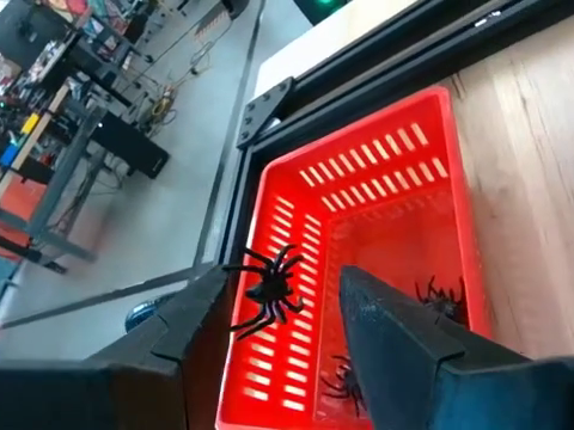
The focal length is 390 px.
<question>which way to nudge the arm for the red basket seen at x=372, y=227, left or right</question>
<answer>That's right.</answer>
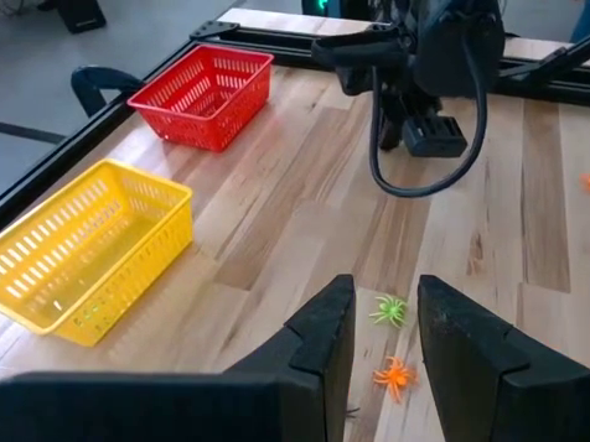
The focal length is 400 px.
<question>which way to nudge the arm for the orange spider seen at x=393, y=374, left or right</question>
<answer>That's right.</answer>
